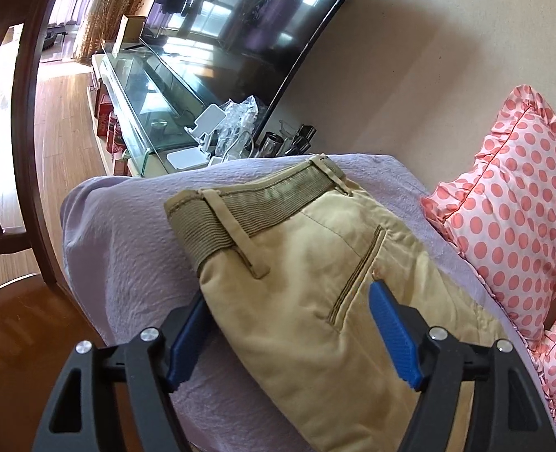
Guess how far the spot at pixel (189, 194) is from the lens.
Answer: Estimated at 12.4 cm.
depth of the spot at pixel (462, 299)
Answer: Looks like 21.2 cm.
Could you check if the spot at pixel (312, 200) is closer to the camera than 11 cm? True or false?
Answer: False.
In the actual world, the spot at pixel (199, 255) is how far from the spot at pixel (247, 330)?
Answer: It's about 3.9 cm.
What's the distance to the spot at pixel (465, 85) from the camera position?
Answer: Somewhere near 40.3 cm.
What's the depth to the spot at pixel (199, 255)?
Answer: I'd say 10.8 cm.
